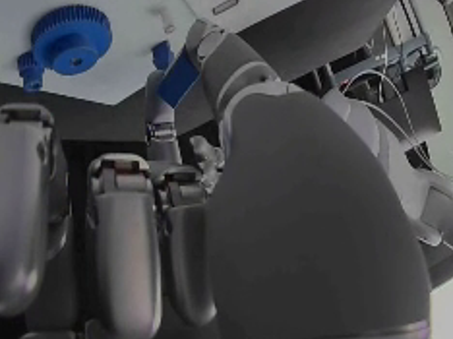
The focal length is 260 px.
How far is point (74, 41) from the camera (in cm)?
16.2
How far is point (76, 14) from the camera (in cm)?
15.5
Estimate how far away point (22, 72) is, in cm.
16.8
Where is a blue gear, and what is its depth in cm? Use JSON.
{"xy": [68, 39], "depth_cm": 16.1}
